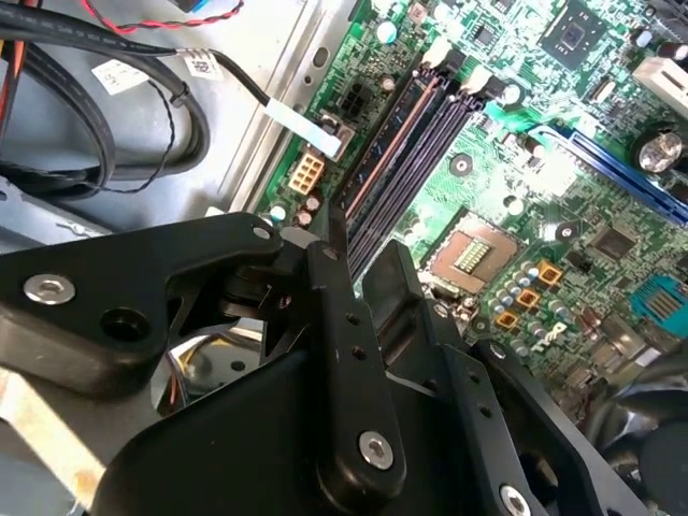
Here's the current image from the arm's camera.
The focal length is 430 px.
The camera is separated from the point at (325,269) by 10.7 centimeters.
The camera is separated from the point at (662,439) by 20.2 centimeters.
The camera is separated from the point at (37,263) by 6.6 centimeters.
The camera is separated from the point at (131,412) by 6.4 centimeters.
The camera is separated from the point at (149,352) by 6.4 centimeters.
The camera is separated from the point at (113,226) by 24.1 centimeters.
